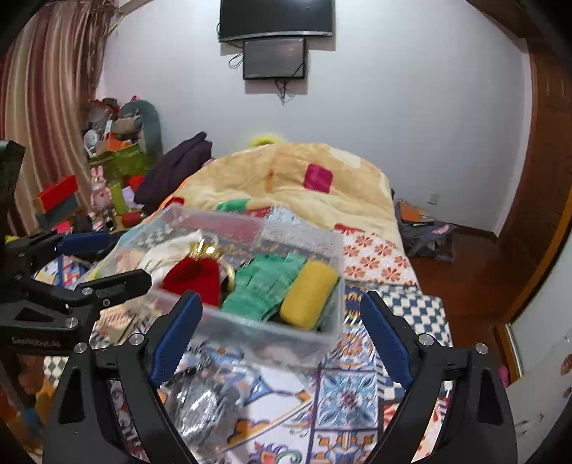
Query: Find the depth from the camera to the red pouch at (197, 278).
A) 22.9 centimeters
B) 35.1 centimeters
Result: A) 22.9 centimeters
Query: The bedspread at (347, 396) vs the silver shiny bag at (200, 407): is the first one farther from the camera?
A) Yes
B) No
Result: A) Yes
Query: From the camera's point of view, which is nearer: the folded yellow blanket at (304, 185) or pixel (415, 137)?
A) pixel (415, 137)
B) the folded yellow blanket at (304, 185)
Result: B) the folded yellow blanket at (304, 185)
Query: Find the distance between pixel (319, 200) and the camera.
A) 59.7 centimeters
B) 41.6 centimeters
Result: A) 59.7 centimeters
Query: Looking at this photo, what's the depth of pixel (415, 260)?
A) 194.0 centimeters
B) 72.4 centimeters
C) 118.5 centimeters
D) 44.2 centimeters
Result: C) 118.5 centimeters
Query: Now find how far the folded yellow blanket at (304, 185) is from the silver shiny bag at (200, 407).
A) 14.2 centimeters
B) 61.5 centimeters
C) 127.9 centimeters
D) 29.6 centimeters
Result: B) 61.5 centimeters
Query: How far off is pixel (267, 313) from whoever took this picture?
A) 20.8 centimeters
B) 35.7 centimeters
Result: A) 20.8 centimeters
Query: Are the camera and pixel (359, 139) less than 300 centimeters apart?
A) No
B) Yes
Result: B) Yes
